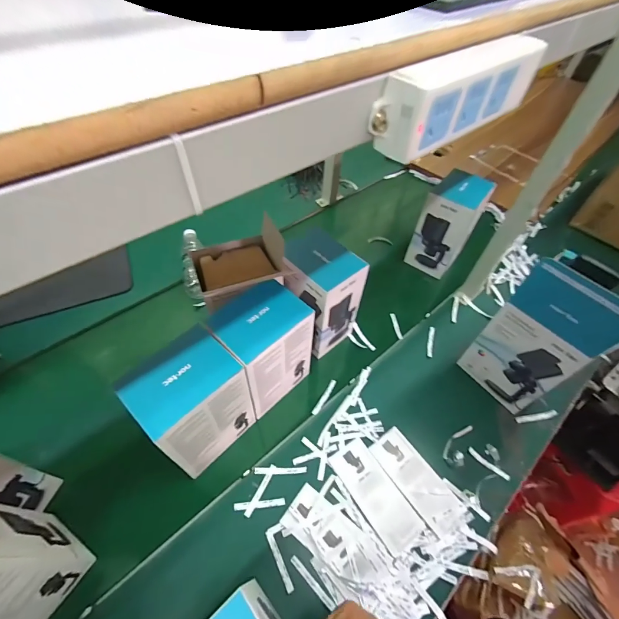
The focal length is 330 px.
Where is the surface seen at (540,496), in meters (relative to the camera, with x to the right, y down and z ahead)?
(0.865, 0.700, 1.236)

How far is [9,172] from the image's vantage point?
0.115 m

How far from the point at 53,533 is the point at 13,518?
7.2cm

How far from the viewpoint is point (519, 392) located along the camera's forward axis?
25.97 inches

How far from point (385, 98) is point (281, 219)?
36.94 inches

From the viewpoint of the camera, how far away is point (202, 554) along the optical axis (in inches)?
21.28

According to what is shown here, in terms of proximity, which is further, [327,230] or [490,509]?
[327,230]

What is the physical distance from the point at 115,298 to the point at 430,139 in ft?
2.753

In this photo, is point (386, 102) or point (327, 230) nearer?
point (386, 102)

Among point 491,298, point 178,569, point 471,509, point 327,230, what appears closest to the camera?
point 178,569

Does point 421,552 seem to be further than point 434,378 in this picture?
No

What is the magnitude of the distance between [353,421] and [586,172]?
4.766 feet

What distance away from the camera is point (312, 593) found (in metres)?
0.508

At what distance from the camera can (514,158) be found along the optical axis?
1337 mm

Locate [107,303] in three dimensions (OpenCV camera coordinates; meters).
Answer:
(-0.503, -0.014, 0.822)

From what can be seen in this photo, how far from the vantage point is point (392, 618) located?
0.486 m

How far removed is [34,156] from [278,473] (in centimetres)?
60.1

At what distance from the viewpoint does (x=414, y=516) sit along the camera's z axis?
57.5cm

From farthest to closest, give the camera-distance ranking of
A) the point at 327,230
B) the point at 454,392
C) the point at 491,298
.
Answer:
1. the point at 327,230
2. the point at 491,298
3. the point at 454,392

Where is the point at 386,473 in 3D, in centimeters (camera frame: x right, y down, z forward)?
(14.4, 30.6, 61.6)

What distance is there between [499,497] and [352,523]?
0.284 metres

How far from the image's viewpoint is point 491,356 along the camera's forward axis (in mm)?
672

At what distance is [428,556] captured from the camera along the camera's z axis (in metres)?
0.539
